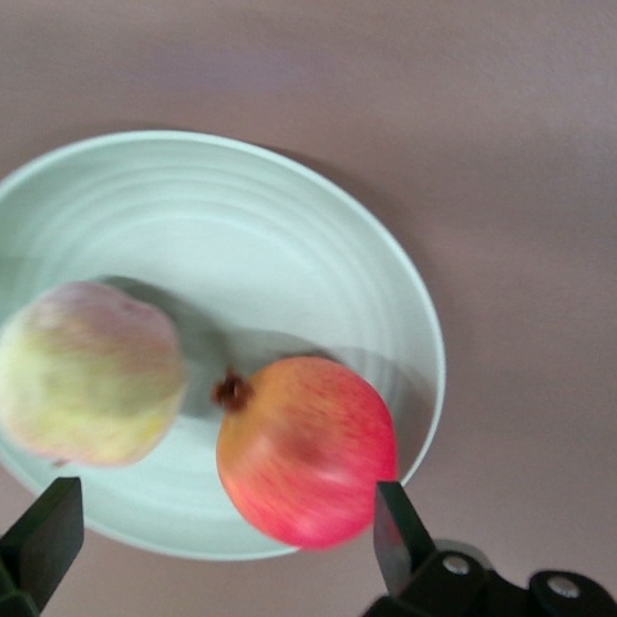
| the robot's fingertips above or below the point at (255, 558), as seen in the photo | above |
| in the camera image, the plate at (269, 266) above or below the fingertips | above |
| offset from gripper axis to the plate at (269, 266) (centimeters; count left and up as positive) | (-1.3, 7.2) |
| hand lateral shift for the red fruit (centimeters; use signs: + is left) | -2.7 |
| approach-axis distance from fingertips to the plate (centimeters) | 6.3 |
